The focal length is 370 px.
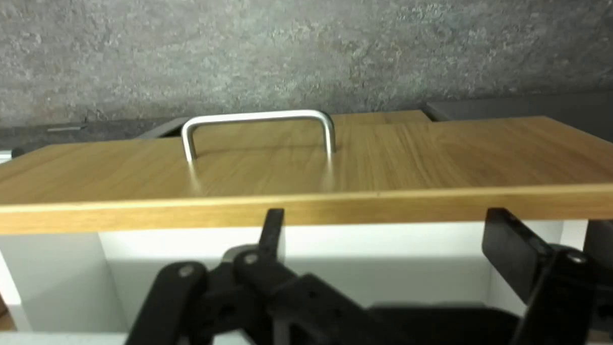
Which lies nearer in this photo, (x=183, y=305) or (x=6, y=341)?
(x=183, y=305)

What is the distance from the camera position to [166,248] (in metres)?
0.349

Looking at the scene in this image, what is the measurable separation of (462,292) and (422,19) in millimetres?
745

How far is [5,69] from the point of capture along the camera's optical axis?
106.0cm

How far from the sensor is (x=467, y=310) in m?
0.095

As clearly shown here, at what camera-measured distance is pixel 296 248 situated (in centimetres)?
33.4

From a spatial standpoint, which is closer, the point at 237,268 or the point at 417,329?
the point at 417,329

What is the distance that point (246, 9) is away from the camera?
927mm

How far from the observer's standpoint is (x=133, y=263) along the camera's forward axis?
1.163ft

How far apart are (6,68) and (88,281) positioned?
3.467 feet

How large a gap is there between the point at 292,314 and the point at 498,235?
99 mm

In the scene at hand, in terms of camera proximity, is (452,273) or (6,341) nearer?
(6,341)

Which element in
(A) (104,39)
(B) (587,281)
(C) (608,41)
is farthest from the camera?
(A) (104,39)

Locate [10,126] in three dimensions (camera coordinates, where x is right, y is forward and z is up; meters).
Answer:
(-0.884, 1.121, 0.138)

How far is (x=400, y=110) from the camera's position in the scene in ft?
3.203

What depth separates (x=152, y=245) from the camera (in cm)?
34.9

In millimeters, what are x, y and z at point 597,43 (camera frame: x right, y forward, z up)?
(677, 854, 302)

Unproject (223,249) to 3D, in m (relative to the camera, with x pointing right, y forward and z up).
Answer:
(-0.076, 0.342, -0.071)

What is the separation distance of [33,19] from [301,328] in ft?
4.104

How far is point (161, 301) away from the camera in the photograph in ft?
0.314

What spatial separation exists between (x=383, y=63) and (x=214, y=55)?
0.441 meters

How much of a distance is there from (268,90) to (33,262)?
78.3 cm

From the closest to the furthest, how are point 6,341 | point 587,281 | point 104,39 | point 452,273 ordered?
point 587,281 → point 6,341 → point 452,273 → point 104,39
